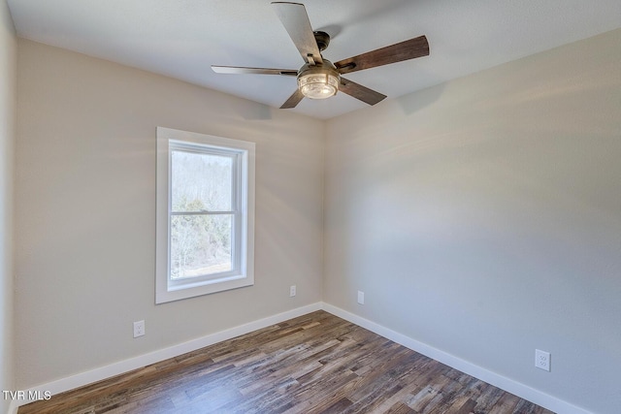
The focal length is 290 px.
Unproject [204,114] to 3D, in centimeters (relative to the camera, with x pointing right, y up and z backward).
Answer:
(-100, 87, -270)

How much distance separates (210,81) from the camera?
8.43ft

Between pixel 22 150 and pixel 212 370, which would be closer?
pixel 22 150

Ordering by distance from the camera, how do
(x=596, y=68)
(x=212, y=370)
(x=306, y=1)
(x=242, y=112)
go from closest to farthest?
(x=306, y=1) < (x=596, y=68) < (x=212, y=370) < (x=242, y=112)

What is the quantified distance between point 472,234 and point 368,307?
1.40 metres

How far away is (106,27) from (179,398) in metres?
2.50

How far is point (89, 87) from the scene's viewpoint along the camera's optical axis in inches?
84.0

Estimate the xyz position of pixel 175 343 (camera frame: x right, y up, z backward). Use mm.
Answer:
(-1206, -1219, -2557)

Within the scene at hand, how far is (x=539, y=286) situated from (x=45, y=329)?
3.46 meters

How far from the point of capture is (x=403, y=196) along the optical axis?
2.85 meters

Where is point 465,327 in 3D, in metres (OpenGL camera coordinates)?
(1.30, -1.01, -2.40)

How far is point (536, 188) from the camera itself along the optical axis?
2.04 m

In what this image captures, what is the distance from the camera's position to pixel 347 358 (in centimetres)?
256

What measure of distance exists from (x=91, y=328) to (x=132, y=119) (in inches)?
64.4

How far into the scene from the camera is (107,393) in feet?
6.70

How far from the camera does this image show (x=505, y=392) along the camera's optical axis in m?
2.13

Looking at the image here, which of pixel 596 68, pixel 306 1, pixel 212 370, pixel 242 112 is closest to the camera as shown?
pixel 306 1

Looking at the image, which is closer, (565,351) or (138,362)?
(565,351)

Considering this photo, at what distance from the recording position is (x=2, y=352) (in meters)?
1.54

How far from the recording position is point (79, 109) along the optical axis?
6.87 feet

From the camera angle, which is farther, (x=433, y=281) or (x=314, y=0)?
(x=433, y=281)

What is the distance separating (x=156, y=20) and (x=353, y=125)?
2161 millimetres

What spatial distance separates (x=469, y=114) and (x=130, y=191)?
112 inches
